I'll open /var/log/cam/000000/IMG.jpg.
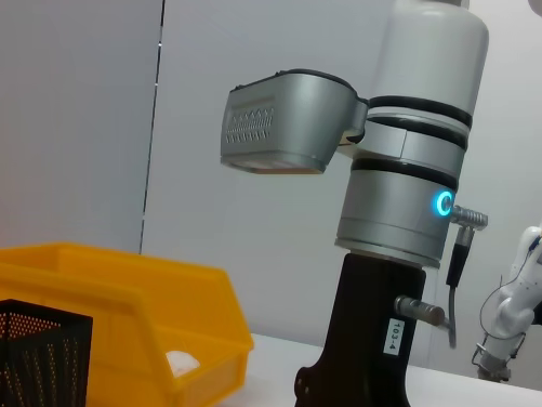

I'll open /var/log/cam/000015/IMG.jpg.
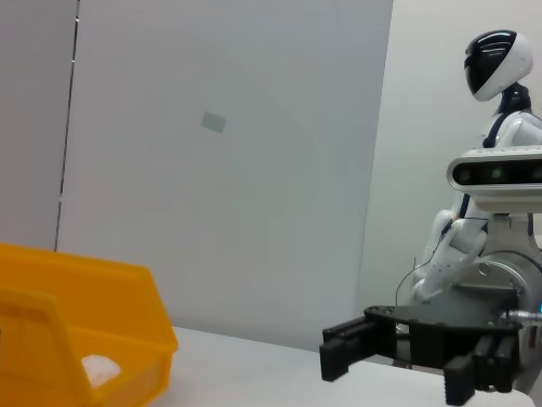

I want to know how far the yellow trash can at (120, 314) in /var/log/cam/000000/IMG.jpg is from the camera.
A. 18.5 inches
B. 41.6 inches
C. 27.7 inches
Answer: A
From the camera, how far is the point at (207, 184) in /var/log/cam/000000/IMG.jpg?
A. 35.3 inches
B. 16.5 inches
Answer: A
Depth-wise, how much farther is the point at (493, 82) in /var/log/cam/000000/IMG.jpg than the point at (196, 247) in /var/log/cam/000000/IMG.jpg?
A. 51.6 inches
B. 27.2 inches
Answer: A
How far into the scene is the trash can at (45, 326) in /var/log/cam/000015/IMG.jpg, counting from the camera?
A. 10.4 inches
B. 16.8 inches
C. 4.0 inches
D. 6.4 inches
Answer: B
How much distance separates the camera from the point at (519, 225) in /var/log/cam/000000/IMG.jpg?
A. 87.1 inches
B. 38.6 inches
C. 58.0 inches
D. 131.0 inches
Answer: A
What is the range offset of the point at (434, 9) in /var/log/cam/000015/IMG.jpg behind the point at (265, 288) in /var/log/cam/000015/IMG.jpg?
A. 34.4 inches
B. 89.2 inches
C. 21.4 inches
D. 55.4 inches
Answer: D
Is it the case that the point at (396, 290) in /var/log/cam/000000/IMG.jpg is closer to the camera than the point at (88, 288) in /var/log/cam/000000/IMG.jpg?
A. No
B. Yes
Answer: B
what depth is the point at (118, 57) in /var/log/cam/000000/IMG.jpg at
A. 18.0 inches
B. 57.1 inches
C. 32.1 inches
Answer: C
